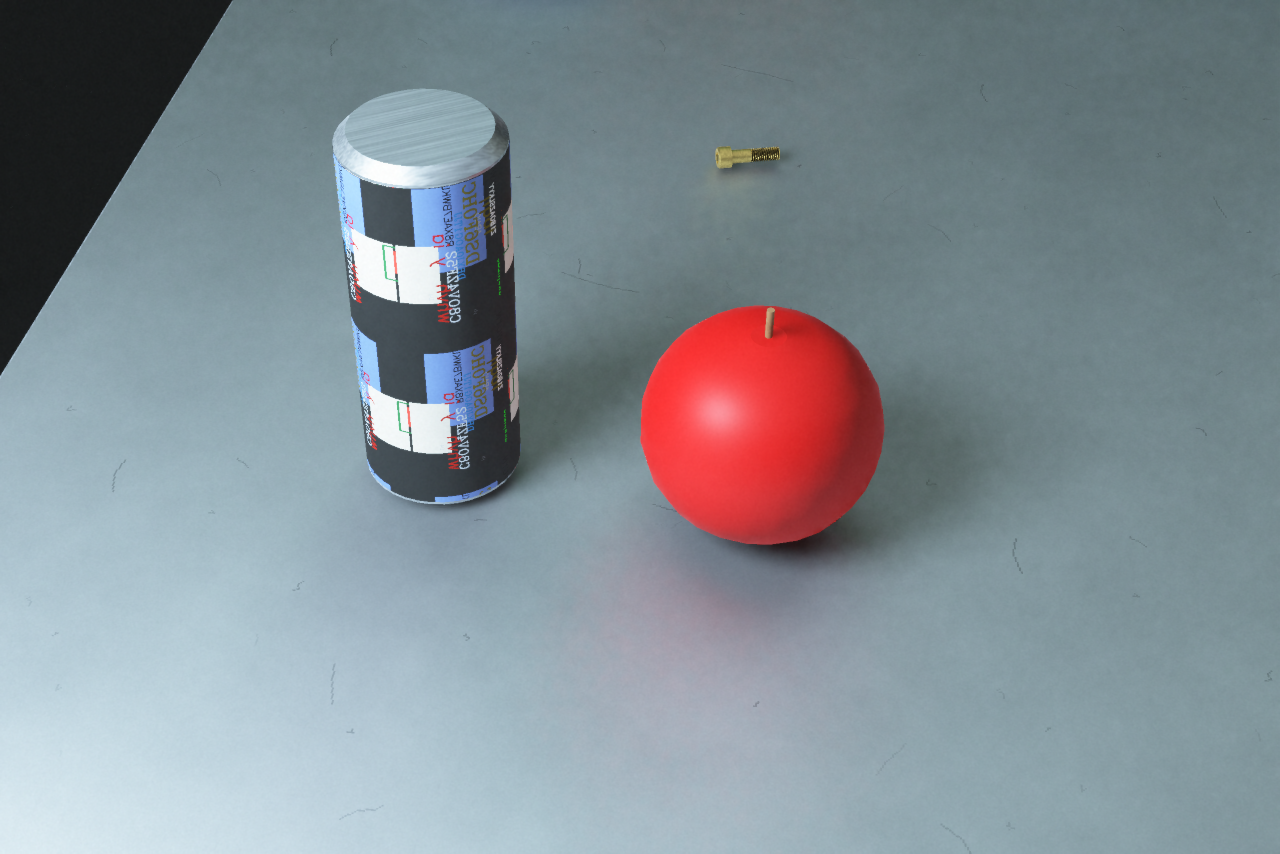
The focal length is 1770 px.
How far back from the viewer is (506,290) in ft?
1.833

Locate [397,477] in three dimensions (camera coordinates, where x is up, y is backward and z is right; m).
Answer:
(-0.017, -0.592, -0.081)

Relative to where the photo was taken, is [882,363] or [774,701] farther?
[882,363]

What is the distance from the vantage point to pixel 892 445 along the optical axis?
0.629m

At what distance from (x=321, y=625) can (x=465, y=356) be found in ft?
0.315

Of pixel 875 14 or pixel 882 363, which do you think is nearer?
pixel 882 363

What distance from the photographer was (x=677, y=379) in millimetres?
556

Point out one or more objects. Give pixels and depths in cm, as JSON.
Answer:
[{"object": "can", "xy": [431, 291], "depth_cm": 53.8}]

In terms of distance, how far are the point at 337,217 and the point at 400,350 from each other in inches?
7.68

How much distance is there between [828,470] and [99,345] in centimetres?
28.9

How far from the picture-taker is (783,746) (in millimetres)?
524

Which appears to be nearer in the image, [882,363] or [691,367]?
[691,367]

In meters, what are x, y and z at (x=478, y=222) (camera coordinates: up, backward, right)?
(0.061, -0.530, -0.048)

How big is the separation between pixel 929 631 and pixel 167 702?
0.236 metres

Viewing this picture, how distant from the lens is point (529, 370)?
658mm

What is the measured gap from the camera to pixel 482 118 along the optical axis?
53.5 cm

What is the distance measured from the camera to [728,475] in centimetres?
54.6

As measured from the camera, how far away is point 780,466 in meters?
0.542
